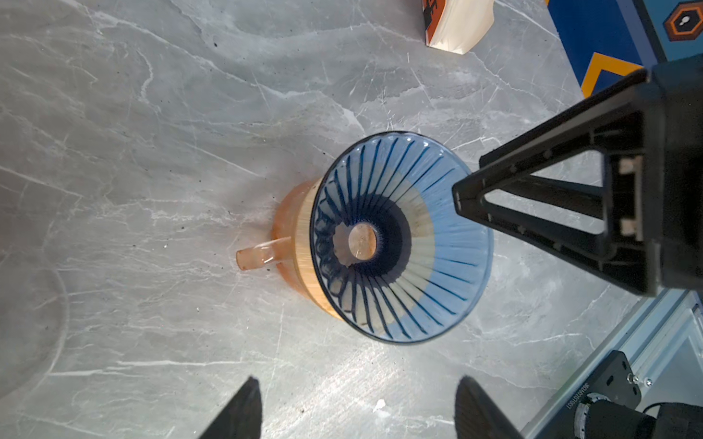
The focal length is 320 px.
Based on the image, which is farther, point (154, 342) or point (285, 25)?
point (285, 25)

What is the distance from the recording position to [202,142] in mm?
276

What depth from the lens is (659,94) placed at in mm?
95

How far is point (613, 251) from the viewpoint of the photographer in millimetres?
115

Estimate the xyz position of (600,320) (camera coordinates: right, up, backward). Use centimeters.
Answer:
(33.2, -12.6, -42.4)

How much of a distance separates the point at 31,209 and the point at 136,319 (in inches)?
3.95

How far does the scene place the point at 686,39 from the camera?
0.405 meters

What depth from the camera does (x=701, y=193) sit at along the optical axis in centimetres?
8.7

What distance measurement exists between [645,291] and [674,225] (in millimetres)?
25

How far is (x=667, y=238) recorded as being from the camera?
100mm

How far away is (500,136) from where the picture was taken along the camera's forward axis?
400mm

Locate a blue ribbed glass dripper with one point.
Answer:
[403, 236]

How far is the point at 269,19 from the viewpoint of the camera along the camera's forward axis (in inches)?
12.20

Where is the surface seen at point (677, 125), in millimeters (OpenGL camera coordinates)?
(95, 26, -91)

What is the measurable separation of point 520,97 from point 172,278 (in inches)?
17.49

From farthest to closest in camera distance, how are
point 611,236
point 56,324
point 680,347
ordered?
point 680,347
point 56,324
point 611,236

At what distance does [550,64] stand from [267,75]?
0.402 meters

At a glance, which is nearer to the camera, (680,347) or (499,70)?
(499,70)
